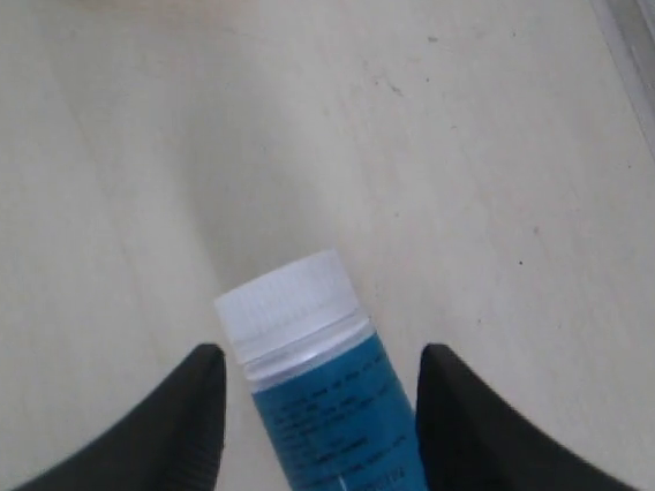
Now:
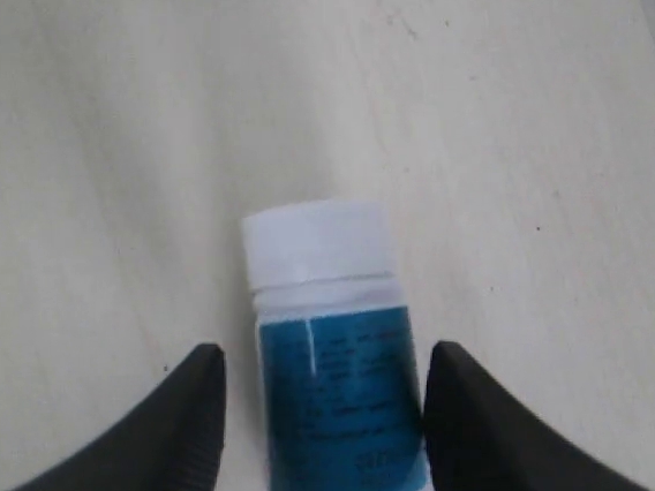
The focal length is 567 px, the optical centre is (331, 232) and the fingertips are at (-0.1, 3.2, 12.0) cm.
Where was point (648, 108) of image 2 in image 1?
[620, 146]
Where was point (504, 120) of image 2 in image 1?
[484, 164]
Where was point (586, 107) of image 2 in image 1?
[560, 148]
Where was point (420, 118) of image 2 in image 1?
[406, 167]
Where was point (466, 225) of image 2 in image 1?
[452, 263]
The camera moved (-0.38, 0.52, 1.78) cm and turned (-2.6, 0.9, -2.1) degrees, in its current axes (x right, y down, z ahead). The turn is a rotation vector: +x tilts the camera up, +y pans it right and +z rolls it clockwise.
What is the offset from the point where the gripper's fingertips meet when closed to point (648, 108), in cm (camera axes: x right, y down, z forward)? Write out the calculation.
In image 1: (620, 146)
Lens distortion: small
With the camera's turn undone = (620, 146) rotated by (2.6, -0.9, 2.1) degrees = (614, 131)
Disparity in x = 614 - 648 = -34 px
Pixels from centre = 614 - 331 = 283 px
Depth = (focal length * move right - pixels from centre * move ahead) / disparity = (567 * (-0.38) - 283 * 1.78) / (-34) = (-215.46 - 503.74) / (-34) = -719.2 / (-34) = 21.2 cm
Right of the camera = (x - centre x) * depth / focal length = (648 - 331) * 21.2 / 567 = 11.9 cm
Down from the camera = (y - centre y) * depth / focal length = (108 - 232) * 21.2 / 567 = -4.6 cm
Offset = (right, down, depth) - fingertips = (11.9, -4.6, 21.2) - (-0.1, 3.2, 12.0) = (12.0, -7.8, 9.2) cm
Between the fingers? no
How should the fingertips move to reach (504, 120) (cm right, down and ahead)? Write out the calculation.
In image 1: (484, 164)
Lens distortion: small
With the camera's turn undone = (484, 164) rotated by (2.6, -0.9, 2.1) degrees = (478, 144)
Disparity in x = 478 - 504 = -26 px
Pixels from centre = 478 - 331 = 147 px
Depth = (focal length * move right - pixels from centre * move ahead) / disparity = (567 * (-0.38) - 147 * 1.78) / (-26) = (-215.46 - 261.66) / (-26) = -477.12 / (-26) = 18.4 cm
Right of the camera = (x - centre x) * depth / focal length = (504 - 331) * 18.4 / 567 = 5.6 cm
Down from the camera = (y - centre y) * depth / focal length = (120 - 232) * 18.4 / 567 = -3.6 cm
Offset = (right, down, depth) - fingertips = (5.6, -3.6, 18.4) - (-0.1, 3.2, 12.0) = (5.7, -6.8, 6.4) cm
Between the fingers? no
